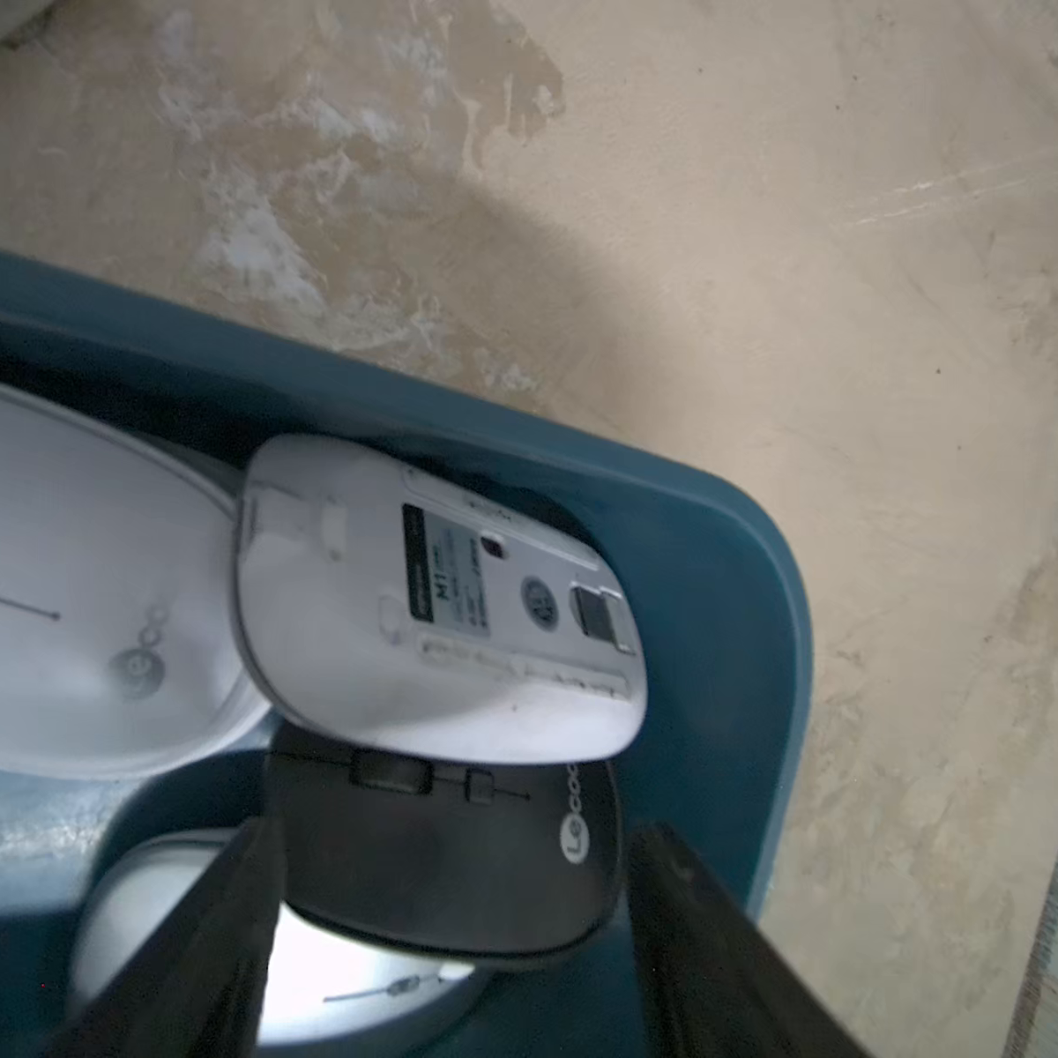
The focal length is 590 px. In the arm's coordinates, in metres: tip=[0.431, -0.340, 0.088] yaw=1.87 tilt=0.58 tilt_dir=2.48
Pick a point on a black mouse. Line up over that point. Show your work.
Black mouse: at (439, 862)
Where the gripper would land: (399, 762)
Offset right in the picture ≈ 0.006 m
Offset up in the picture ≈ -0.019 m
Picture right, in the arm's axes = (cos(yaw), sin(yaw)) = (cos(1.87), sin(1.87)) = (-0.295, 0.956)
Picture up, in the arm's axes = (-sin(yaw), cos(yaw)) = (-0.956, -0.295)
Move = offset right × picture right + offset up × picture up = 0.006 × (-0.295, 0.956) + (-0.019) × (-0.956, -0.295) = (0.016, 0.011) m
New position = tip + move = (0.431, -0.340) + (0.016, 0.011) = (0.447, -0.329) m
Length of the move = √(0.016² + 0.011²) = 0.019 m
Lined up before moving (within 0.02 m)? 0.019 < 0.02, so yes
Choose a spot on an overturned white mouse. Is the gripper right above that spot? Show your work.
Overturned white mouse: at (431, 594)
Where the gripper would land: (399, 762)
Offset right in the picture ≈ 0.004 m
Offset up in the picture ≈ 0.034 m
Picture right, in the arm's axes = (cos(yaw), sin(yaw)) = (cos(1.87), sin(1.87)) = (-0.295, 0.956)
Picture up, in the arm's axes = (-sin(yaw), cos(yaw)) = (-0.956, -0.295)
Move = offset right × picture right + offset up × picture up = 0.004 × (-0.295, 0.956) + 0.034 × (-0.956, -0.295) = (-0.034, -0.006) m
New position = tip + move = (0.431, -0.340) + (-0.034, -0.006) = (0.397, -0.346) m
Length of the move = √((-0.034)² + (-0.006)²) = 0.035 m
Lined up (within 0.02 m)? 0.035 ≥ 0.02, so no
